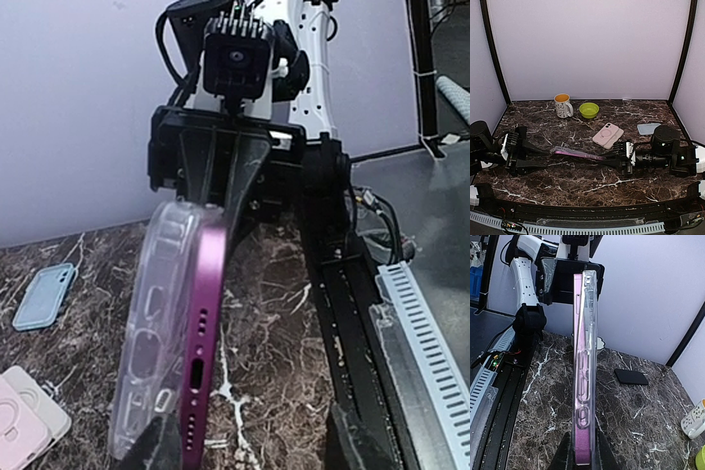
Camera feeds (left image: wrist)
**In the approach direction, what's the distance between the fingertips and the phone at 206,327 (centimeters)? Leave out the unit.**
1.5

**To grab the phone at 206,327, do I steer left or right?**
left

